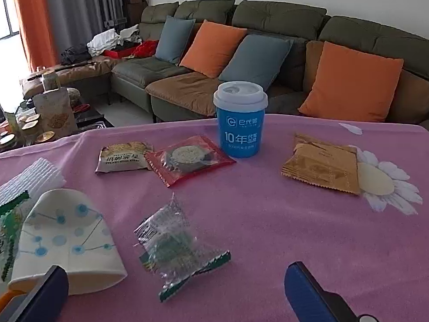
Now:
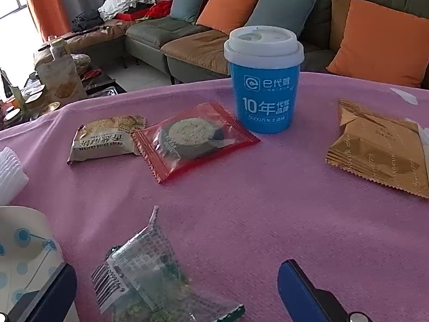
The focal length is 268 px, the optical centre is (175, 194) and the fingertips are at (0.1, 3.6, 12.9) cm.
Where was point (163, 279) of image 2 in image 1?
[183, 229]
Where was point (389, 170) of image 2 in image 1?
[327, 178]
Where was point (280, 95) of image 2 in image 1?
[250, 130]
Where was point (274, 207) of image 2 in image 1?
[245, 201]
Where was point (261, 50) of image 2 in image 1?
[239, 100]
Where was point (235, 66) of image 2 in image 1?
[220, 110]
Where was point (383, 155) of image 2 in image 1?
[323, 168]
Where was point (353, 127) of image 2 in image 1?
[301, 151]
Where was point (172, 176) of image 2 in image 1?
[177, 183]
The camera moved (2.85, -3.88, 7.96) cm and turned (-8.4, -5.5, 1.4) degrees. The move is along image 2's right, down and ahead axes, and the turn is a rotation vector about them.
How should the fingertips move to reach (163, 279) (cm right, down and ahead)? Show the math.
Same point in image 1: (183, 229)
Lens distortion: small
Corrected for the turn = (183, 229) rotated by (8.4, 5.5, -1.4) degrees = (209, 189)
Disparity in y = 189 - 279 = -90 px
Pixels from centre = 189 - 194 = -5 px
Depth = (focal length * move down - pixels from centre * move ahead) / disparity = (268 * (-3.88) - (-5) * 7.96) / (-90) = (-1039.84 - (-39.8)) / (-90) = -1000.04 / (-90) = 11.1 cm
Right of the camera ≈ -0.5 cm
Down from the camera ≈ 3.7 cm
Offset = (right, down, depth) - fingertips = (-0.5, 3.7, 11.1) - (0.1, 3.6, 12.9) = (-0.6, 0.1, -1.8) cm
Between the fingers? yes
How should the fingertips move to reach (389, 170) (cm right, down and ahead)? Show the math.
Same point in image 1: (327, 178)
Lens distortion: noticeable, but triangulation still works here
Corrected for the turn = (327, 178) rotated by (8.4, 5.5, -1.4) degrees = (366, 131)
Disparity in y = 131 - 170 = -39 px
Pixels from centre = 131 - 194 = -63 px
Depth = (focal length * move down - pixels from centre * move ahead) / disparity = (268 * (-3.88) - (-63) * 7.96) / (-39) = (-1039.84 - (-501.48)) / (-39) = -538.36 / (-39) = 13.8 cm
Right of the camera ≈ 14.4 cm
Down from the camera ≈ -1.6 cm
Offset = (right, down, depth) - fingertips = (14.4, -1.6, 13.8) - (0.1, 3.6, 12.9) = (14.3, -5.2, 0.9) cm
Between the fingers? no
